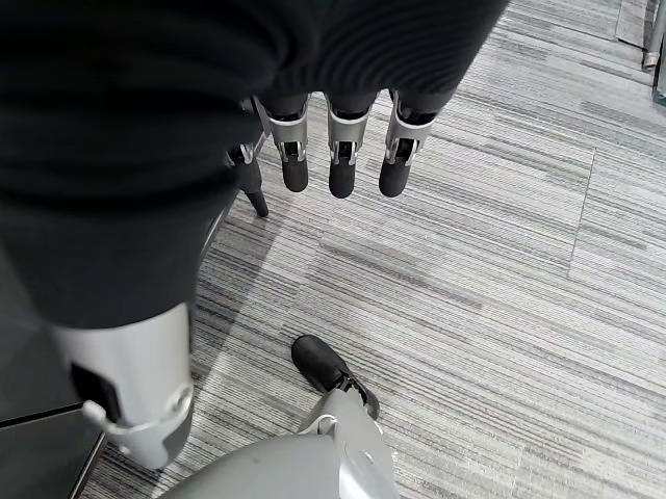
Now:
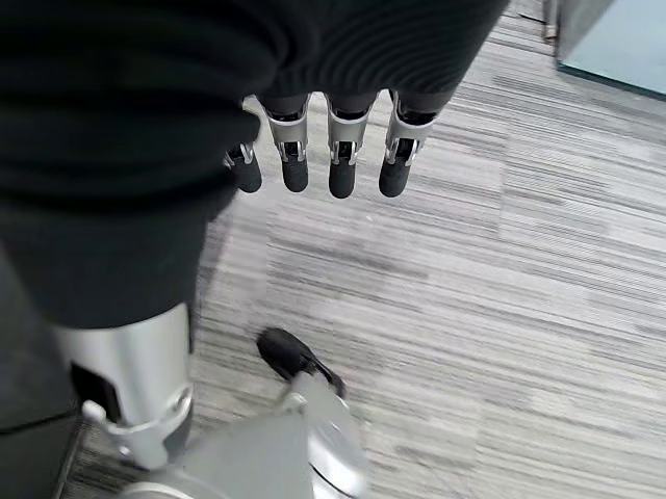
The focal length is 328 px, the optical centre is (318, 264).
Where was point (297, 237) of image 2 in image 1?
[346, 246]
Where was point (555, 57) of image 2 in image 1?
[653, 88]
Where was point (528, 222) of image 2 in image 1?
[602, 264]
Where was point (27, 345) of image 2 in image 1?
hidden
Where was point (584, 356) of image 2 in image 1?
[646, 419]
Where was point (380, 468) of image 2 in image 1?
out of view
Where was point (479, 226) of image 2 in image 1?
[548, 260]
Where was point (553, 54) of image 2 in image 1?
[651, 84]
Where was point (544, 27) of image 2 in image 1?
[644, 54]
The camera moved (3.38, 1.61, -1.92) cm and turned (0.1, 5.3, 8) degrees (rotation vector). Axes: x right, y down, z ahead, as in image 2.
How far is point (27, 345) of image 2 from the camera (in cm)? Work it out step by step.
In image 1: hidden, so can't triangulate
Depth ≈ 28.2 cm
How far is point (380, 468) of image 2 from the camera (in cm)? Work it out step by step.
In image 1: out of view, so can't triangulate
Depth ≈ 55.8 cm
